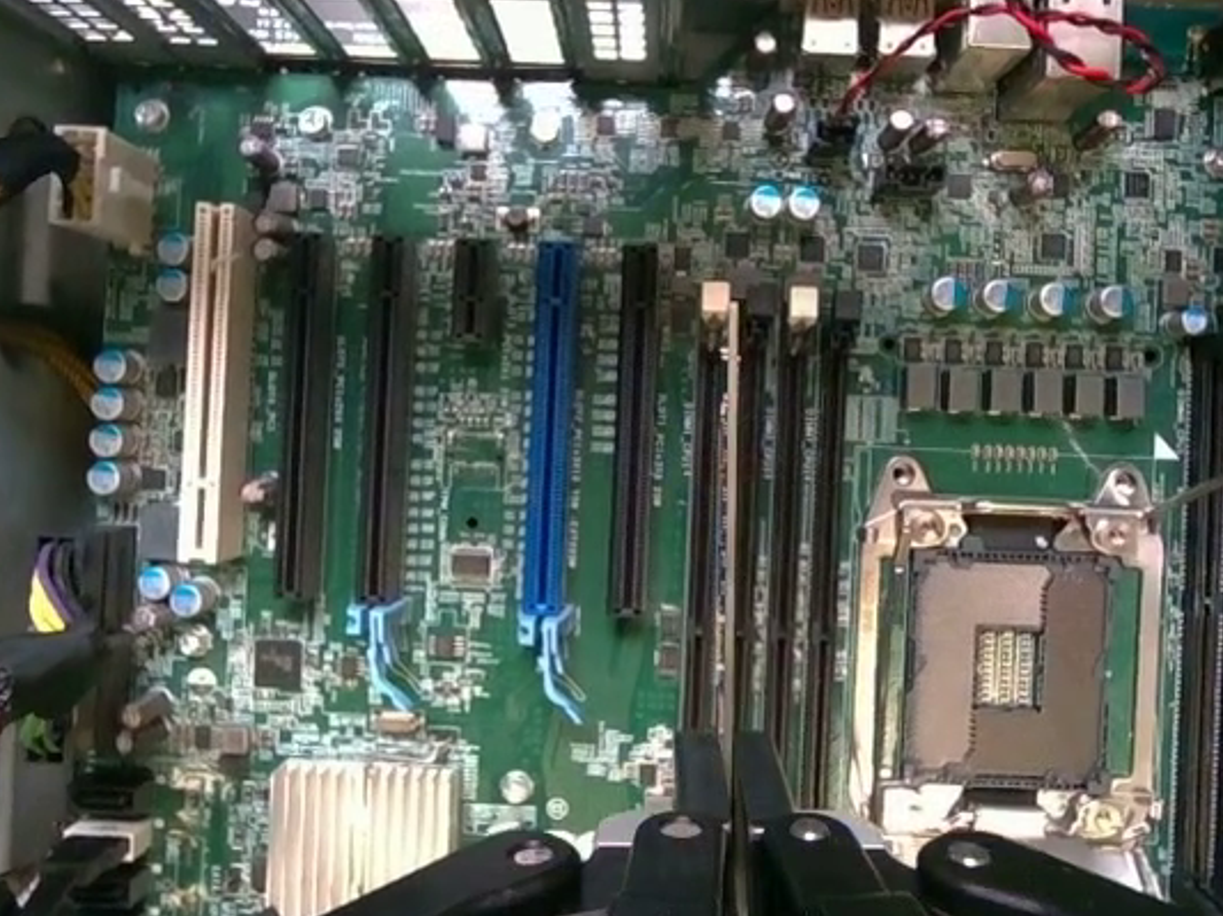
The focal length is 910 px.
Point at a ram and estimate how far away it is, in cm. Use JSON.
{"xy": [717, 526], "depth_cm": 22.4}
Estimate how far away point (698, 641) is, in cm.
22.4
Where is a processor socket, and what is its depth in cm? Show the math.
Position in the image: (1010, 653)
Endpoints: (850, 650), (1159, 658)
Apparent span = √((1159 − 850)² + (658 − 650)²) = 309 px
Physical span ≈ 7.8 cm
Depth = focal length × physical span / apparent span = 910 × 7.8 / 309 = 23.0 cm
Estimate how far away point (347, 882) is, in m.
0.22
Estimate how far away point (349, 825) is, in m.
0.22
